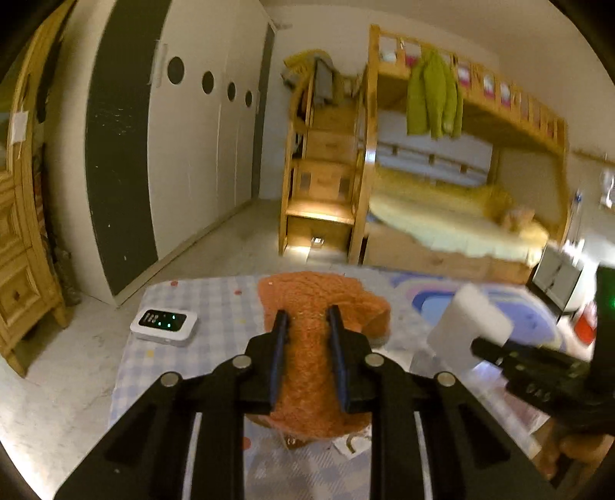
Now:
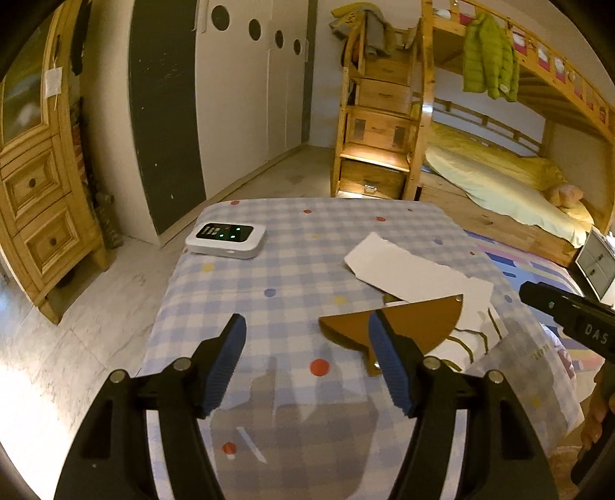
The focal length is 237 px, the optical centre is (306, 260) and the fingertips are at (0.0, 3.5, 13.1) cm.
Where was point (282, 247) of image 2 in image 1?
[212, 333]
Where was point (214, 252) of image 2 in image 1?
[154, 339]
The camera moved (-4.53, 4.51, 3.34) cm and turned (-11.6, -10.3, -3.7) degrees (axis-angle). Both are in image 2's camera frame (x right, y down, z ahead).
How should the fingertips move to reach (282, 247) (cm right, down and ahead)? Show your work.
In image 1: (212, 333)
Lens distortion: too large to triangulate
Estimated depth ≈ 28.7 cm
Right of the camera = (x − centre x) × depth / focal length = (282 − 306) × 28.7 / 237 = -2.9 cm
Down from the camera = (y − centre y) × depth / focal length = (247 − 260) × 28.7 / 237 = -1.6 cm
From the fingertips = (right, down, depth) − fingertips = (-2.9, -1.6, 28.7) − (0.0, 3.5, 13.1) = (-2.9, -5.1, 15.6) cm
Between the fingers? no
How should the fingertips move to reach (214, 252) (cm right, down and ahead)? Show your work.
In image 1: (154, 339)
Lens distortion: too large to triangulate
Estimated depth ≈ 26.3 cm
Right of the camera ≈ -10.8 cm
Down from the camera ≈ -0.9 cm
From the fingertips = (right, down, depth) − fingertips = (-10.8, -0.9, 26.3) − (0.0, 3.5, 13.1) = (-10.8, -4.4, 13.2) cm
Between the fingers? no
